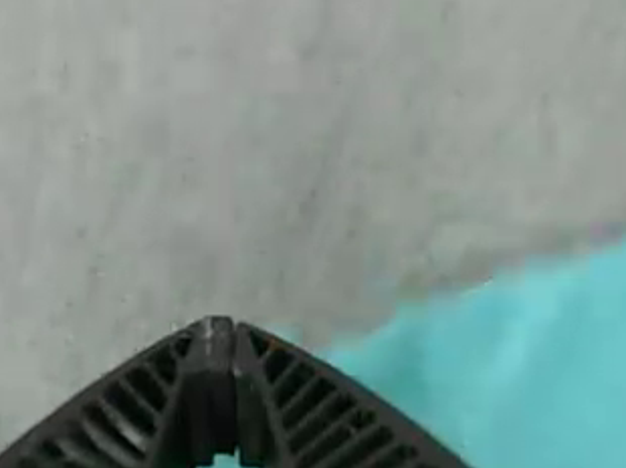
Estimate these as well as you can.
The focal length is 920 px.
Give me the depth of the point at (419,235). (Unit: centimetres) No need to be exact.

Close to 28 centimetres.

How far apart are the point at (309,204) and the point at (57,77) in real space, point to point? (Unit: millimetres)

Estimated: 84 millimetres.

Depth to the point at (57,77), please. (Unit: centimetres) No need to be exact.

Somewhere near 27 centimetres.

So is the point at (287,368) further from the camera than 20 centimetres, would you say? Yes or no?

no

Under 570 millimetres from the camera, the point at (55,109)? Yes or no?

yes

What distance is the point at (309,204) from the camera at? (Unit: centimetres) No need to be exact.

27 centimetres from the camera.

